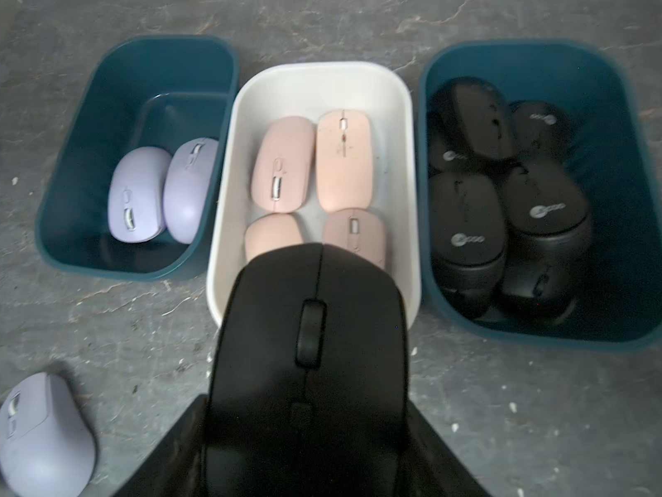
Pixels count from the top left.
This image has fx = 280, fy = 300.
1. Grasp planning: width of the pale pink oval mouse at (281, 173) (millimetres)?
The pale pink oval mouse at (281, 173): about 54 mm.
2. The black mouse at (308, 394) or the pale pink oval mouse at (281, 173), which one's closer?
the black mouse
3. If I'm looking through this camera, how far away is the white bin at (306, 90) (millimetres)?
I'd estimate 272 mm.
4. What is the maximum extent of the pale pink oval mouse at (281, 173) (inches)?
Probably 3.9 in.
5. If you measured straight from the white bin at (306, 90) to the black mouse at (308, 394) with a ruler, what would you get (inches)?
About 10.6 in apart.
